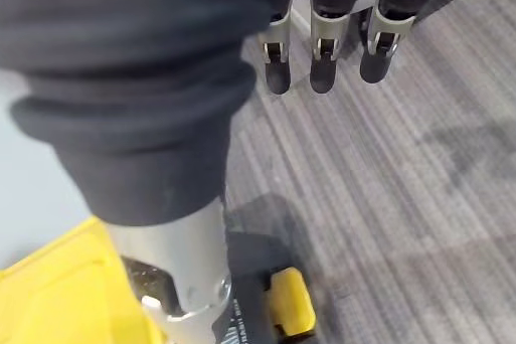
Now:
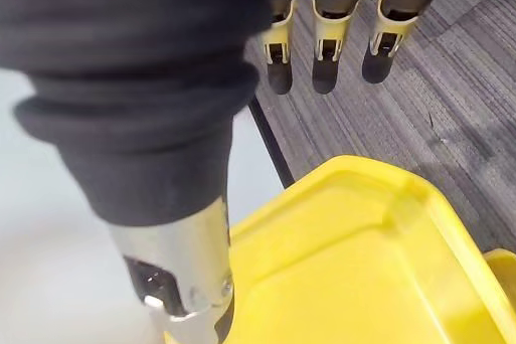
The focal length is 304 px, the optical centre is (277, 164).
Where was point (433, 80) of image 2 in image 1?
[275, 130]
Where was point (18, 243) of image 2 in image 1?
out of view
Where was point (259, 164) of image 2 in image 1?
hidden
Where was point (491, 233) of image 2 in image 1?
[293, 255]
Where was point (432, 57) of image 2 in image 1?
[277, 111]
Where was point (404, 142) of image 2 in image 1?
[252, 176]
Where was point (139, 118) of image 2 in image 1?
on the gripper
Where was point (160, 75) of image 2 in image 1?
on the gripper
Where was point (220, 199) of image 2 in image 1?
on the gripper
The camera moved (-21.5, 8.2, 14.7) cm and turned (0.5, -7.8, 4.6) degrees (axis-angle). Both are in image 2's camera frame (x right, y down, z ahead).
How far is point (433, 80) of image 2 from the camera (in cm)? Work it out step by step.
Same point in image 1: (275, 130)
Lens distortion: small
With the camera's turn undone = (275, 130) rotated by (-0.5, 7.8, -4.6) degrees = (314, 131)
Shift in x = 314 - 433 = -119 px
Pixels from centre = 314 - 277 = 37 px
Depth = (focal length * move right - pixels from centre * move ahead) / shift = (304 * (-21.5) - 37 * 14.7) / (-119) = (-6536 - 543.9) / (-119) = -7079.9 / (-119) = 59.5 cm
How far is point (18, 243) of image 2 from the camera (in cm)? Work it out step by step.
Same point in image 1: out of view, so can't triangulate
Depth: about 30.6 cm
